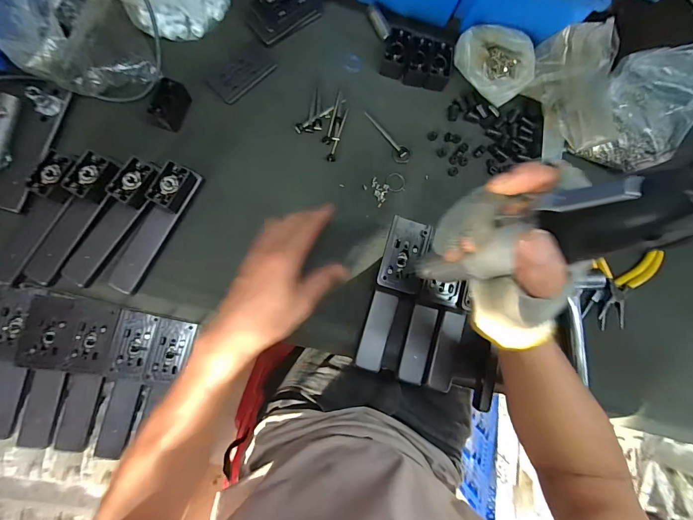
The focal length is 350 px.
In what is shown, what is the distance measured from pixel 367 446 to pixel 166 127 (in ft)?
1.567

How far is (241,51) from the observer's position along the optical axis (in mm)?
479

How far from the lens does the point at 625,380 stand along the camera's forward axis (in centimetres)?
54.4

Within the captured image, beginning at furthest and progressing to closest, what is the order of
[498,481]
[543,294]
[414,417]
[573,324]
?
[498,481], [414,417], [573,324], [543,294]

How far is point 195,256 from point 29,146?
0.234m

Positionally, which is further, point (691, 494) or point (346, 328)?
point (691, 494)

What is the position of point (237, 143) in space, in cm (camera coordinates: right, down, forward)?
(-14.2, -15.2, 46.3)

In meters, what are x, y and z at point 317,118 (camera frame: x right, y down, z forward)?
(-0.039, -0.190, 0.473)

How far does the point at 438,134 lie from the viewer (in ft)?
1.605

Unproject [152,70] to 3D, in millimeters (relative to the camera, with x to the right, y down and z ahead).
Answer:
(-253, -247, 463)

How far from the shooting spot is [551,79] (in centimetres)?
46.8

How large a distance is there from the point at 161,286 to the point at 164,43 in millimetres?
321

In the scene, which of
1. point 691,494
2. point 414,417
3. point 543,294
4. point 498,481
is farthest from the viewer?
point 498,481

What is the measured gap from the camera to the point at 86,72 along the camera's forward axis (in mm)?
432

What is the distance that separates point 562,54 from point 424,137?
0.647ft

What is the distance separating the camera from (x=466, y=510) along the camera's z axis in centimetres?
46.2

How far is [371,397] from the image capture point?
1.686 feet

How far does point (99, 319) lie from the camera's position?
0.436 meters

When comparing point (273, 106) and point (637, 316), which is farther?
point (637, 316)

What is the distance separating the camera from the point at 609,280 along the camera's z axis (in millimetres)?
465

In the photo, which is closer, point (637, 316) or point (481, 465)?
point (637, 316)

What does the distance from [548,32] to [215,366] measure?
570 millimetres

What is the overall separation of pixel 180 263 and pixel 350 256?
213 mm
